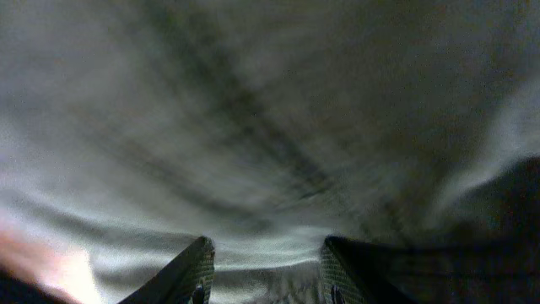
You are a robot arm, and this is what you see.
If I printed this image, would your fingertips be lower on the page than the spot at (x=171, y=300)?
Nope.

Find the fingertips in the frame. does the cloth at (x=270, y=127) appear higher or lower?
In the frame, the cloth at (x=270, y=127) appears higher than the fingertips.

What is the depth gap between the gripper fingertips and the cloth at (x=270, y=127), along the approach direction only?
Close to 9 millimeters.

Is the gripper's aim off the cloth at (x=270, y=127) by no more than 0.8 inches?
Nope

